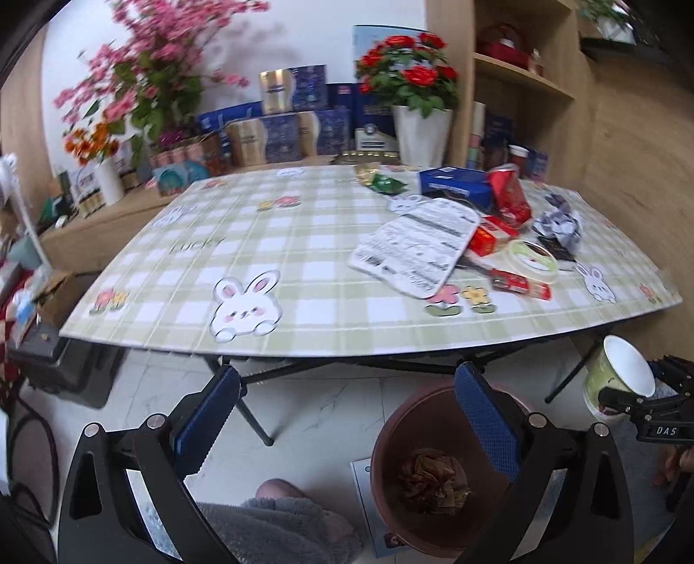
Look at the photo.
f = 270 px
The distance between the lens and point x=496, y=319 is 231 mm.
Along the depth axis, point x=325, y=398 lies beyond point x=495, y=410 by 612 mm.
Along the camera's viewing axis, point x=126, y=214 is 670 mm out.
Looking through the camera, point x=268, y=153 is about 774 mm away.
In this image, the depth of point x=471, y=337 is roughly 216 mm.
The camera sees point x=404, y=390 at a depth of 696 mm.
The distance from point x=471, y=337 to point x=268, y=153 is 824 mm.
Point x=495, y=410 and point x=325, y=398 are 672 mm apart.
